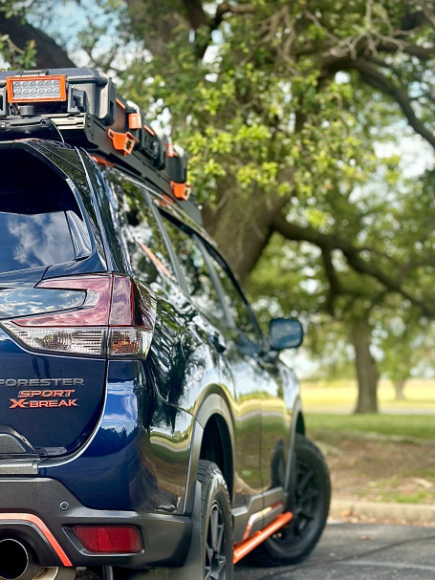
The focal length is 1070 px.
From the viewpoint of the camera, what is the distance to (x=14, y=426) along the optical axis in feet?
11.9

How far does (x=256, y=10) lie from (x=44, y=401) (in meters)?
9.47

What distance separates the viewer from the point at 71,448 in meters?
3.62

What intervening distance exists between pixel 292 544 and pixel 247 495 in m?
1.90

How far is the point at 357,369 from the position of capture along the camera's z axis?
39.8m

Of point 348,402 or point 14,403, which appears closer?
point 14,403

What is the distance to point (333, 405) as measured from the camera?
183ft

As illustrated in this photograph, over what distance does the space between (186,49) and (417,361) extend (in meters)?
39.1

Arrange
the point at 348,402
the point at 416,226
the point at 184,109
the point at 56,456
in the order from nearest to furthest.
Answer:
the point at 56,456
the point at 184,109
the point at 416,226
the point at 348,402

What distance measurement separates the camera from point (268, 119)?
39.2ft

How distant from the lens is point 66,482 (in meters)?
3.59

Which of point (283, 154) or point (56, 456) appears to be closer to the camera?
point (56, 456)

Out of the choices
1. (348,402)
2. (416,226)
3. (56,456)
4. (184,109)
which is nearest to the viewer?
(56,456)

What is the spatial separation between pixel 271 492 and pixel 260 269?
25.9 metres

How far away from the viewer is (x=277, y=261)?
32.7 metres

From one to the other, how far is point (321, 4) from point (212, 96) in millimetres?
3310

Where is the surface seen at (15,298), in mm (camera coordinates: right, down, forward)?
(-694, 30, 3689)

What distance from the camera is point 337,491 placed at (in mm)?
10893

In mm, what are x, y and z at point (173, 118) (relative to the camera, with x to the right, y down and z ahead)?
(-449, -1745, 11047)

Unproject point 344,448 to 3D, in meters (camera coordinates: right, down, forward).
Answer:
(2.02, 2.52, 16.83)

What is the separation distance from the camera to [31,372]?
12.0ft

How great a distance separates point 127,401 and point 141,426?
0.35 feet

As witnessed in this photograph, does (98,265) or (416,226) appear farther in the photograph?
(416,226)
